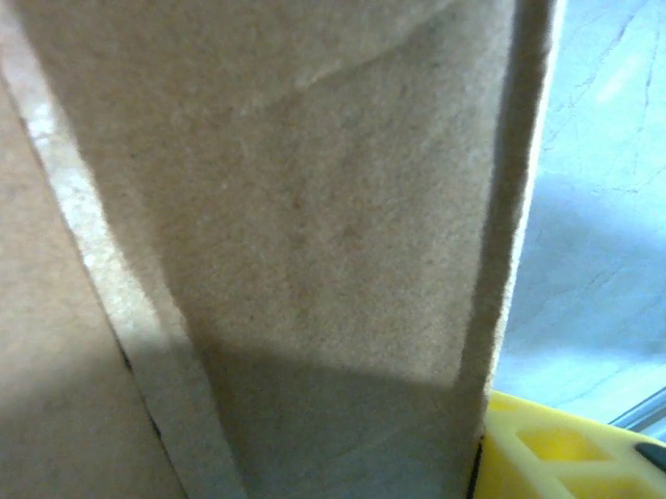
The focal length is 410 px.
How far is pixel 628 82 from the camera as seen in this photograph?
0.574 ft

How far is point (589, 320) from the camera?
0.788 ft

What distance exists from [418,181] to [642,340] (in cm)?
25.7

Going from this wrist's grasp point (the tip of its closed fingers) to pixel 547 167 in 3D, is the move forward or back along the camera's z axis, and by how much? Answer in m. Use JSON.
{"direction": "forward", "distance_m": 0.104}

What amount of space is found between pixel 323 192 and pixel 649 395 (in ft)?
1.02

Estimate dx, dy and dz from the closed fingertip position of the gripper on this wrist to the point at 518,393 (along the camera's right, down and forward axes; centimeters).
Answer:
(12.9, 6.2, 18.4)

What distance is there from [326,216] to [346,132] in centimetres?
1.4

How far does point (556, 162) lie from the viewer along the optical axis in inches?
7.67

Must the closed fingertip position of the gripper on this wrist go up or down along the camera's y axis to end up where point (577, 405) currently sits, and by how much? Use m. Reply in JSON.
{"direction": "down", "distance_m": 0.071}

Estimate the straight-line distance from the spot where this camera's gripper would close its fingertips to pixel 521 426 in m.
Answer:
0.04

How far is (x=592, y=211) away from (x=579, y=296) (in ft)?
0.18

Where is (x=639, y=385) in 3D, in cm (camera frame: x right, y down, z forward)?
(20.2, 8.7, 26.3)

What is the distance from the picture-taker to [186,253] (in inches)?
2.55

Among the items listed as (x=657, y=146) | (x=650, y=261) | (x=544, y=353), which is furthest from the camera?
(x=544, y=353)

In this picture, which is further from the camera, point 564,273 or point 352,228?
point 564,273

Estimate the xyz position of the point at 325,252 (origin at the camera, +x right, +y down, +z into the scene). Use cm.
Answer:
(-0.1, 0.0, 6.9)

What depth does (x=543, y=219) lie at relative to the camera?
0.21 m

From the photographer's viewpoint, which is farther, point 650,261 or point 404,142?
point 650,261

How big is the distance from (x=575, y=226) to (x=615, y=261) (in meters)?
0.03

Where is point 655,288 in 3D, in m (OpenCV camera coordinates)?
(0.182, 0.021, 0.225)

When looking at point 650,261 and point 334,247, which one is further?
point 650,261

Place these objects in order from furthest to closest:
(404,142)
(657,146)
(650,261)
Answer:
(650,261)
(657,146)
(404,142)

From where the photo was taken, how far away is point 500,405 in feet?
0.25

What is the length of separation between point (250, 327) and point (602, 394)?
29.2cm

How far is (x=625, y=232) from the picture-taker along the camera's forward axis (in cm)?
21.0

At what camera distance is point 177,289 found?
0.216ft

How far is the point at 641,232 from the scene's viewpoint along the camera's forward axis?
20.9cm
